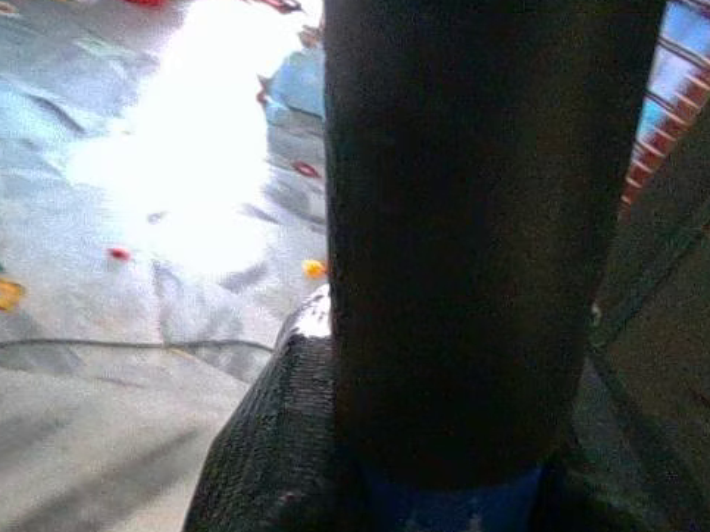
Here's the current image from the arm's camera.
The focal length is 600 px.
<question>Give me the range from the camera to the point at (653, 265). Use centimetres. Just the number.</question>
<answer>65.4</answer>
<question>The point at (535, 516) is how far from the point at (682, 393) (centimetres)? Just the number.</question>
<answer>75.5</answer>
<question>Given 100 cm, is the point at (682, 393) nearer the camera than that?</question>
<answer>Yes</answer>
